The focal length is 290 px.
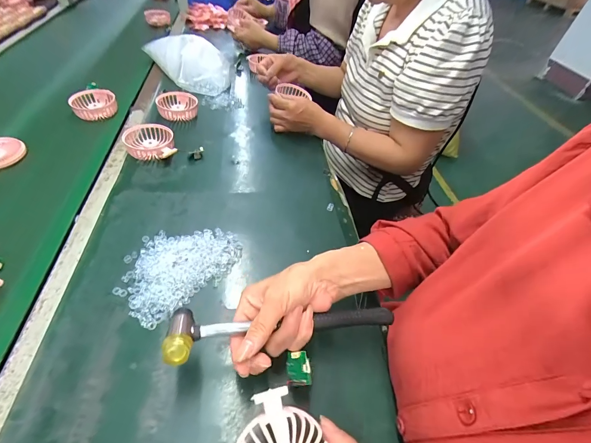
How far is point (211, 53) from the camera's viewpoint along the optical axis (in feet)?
2.55

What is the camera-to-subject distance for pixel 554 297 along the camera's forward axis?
0.653 ft

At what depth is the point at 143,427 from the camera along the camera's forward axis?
28.6 cm

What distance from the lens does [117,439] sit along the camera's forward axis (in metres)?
0.28

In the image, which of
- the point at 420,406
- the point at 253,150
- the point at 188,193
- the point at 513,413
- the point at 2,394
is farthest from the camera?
the point at 253,150

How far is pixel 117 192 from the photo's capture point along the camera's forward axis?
48.8 cm

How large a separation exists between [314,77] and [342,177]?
0.27 m

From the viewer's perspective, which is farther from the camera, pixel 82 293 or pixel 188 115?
pixel 188 115

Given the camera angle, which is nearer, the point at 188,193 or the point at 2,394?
the point at 2,394

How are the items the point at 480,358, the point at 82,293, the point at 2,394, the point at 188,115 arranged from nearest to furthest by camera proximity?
the point at 480,358
the point at 2,394
the point at 82,293
the point at 188,115

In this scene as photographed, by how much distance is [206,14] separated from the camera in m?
1.11

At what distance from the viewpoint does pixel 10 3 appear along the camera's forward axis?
0.99 meters

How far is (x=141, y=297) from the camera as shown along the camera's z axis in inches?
14.50

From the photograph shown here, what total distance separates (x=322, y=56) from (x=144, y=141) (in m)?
0.65

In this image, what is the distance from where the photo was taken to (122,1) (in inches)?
45.31

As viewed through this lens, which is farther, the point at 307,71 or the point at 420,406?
the point at 307,71

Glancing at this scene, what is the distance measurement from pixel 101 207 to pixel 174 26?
0.94 m

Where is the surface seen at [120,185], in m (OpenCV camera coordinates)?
(-0.302, -0.063, 0.501)

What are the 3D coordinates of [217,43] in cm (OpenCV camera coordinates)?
(-27.8, -63.3, 102.6)

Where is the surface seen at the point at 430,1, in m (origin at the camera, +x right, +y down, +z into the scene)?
(0.233, -0.382, 0.500)

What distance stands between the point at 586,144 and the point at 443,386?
0.753 ft

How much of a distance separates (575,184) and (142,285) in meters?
0.46

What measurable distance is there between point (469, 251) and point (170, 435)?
35.0 cm
